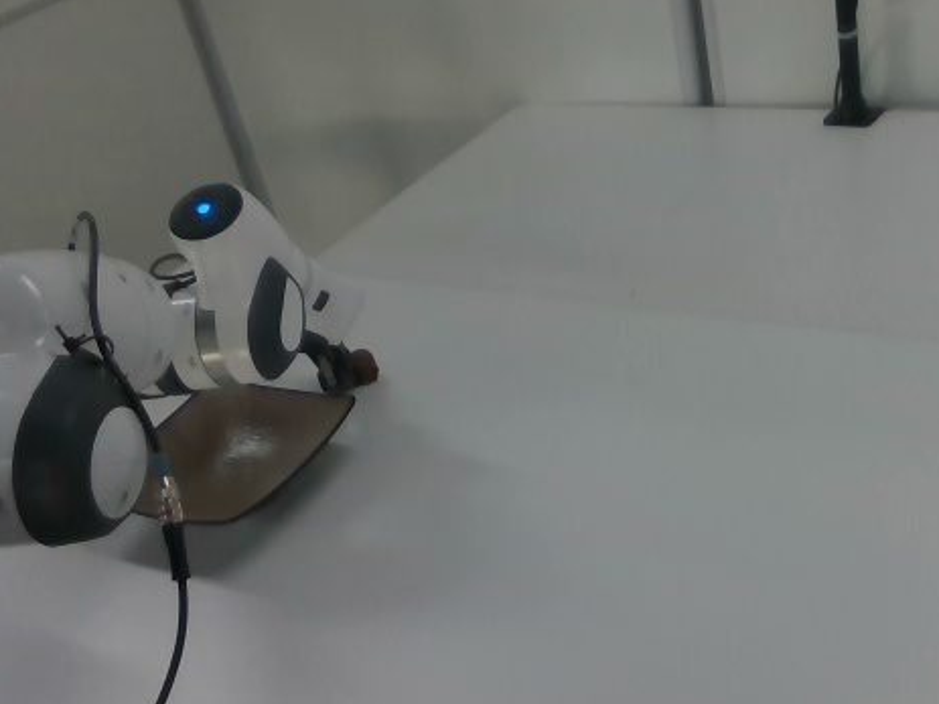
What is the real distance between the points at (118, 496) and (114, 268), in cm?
20.4
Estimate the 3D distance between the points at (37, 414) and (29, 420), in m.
0.006
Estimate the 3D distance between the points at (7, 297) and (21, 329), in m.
0.023
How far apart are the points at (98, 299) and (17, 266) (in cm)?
5.5
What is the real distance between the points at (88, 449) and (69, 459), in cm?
1.2
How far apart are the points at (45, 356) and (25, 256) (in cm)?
8.2
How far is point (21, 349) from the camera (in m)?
0.774
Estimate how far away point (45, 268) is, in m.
0.802
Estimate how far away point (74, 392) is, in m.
0.732
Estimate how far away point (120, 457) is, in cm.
73.6
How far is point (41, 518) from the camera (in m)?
0.716
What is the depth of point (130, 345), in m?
0.858
